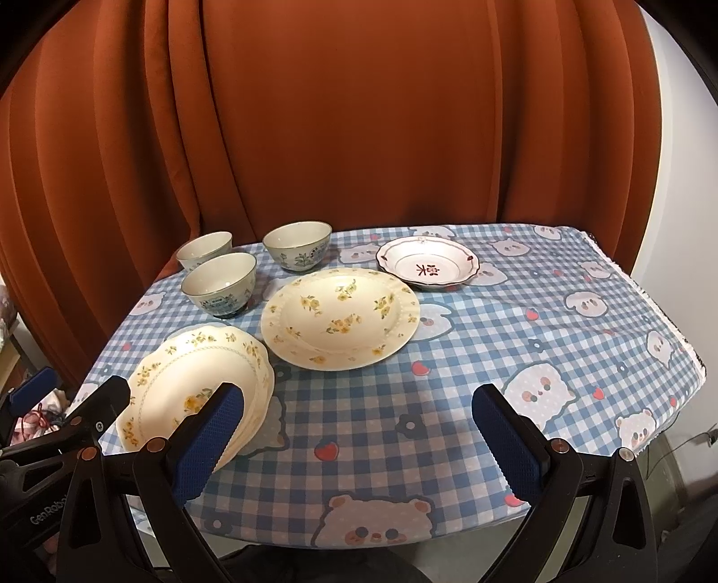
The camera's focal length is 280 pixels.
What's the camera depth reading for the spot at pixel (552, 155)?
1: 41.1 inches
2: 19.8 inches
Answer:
2
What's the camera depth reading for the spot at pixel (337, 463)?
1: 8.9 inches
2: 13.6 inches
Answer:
1
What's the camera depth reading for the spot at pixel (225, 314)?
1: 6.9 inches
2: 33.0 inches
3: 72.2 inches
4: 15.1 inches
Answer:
4
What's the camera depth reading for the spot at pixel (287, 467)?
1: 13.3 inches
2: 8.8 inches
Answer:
2
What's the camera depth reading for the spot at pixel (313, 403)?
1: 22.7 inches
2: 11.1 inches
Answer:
2
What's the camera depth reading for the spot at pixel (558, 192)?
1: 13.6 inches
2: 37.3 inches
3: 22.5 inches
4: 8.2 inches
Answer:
3
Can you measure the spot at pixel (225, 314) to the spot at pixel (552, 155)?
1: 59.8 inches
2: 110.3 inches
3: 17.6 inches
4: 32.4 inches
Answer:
4
